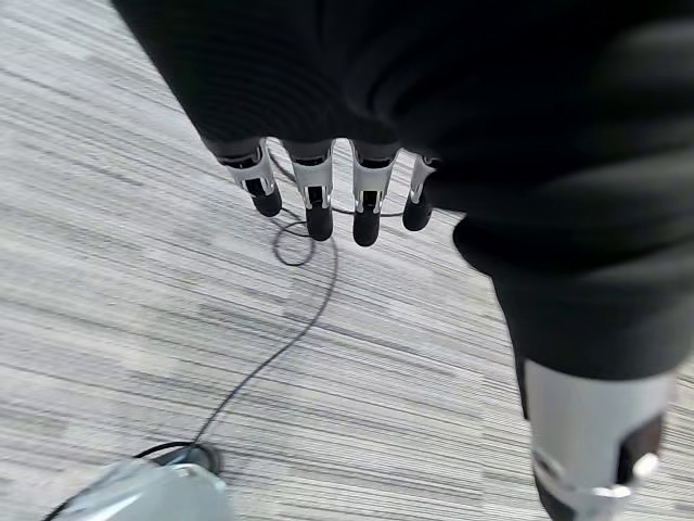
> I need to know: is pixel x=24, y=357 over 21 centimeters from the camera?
yes
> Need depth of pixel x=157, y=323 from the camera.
56.1 centimeters
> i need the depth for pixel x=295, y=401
61.2 centimeters
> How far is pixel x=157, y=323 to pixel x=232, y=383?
15.8 centimeters
